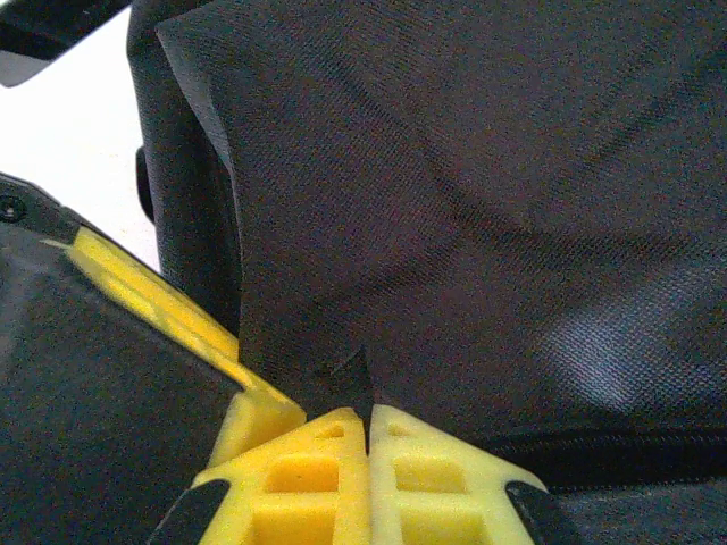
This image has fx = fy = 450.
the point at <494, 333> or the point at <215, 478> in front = point at <215, 478>
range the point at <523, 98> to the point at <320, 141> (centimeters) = 6.3
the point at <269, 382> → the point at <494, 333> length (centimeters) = 6.7
